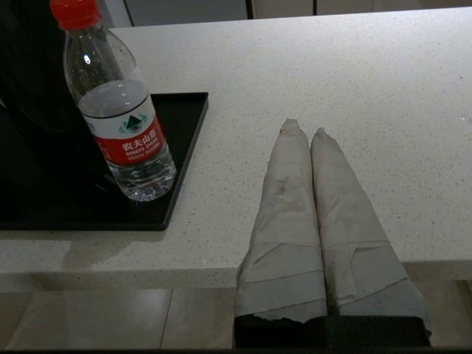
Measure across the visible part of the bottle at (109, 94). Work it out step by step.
Real size ≈ 6.0 cm
Endpoints: (79, 108), (142, 81)
Size in pixels = √((142 − 79)² + (108 − 81)²) = 69 px
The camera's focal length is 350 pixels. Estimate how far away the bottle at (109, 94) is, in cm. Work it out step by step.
Distance from the camera = focal length × real size / size in pixels = 350 × 6.0 / 69 = 30.4 cm
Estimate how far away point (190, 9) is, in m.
1.66
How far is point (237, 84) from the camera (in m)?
0.55
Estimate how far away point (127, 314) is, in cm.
118.4
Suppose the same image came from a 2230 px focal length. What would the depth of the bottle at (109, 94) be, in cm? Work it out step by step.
Distance from the camera = focal length × real size / size in pixels = 2230 × 6.0 / 69 = 193.9 cm
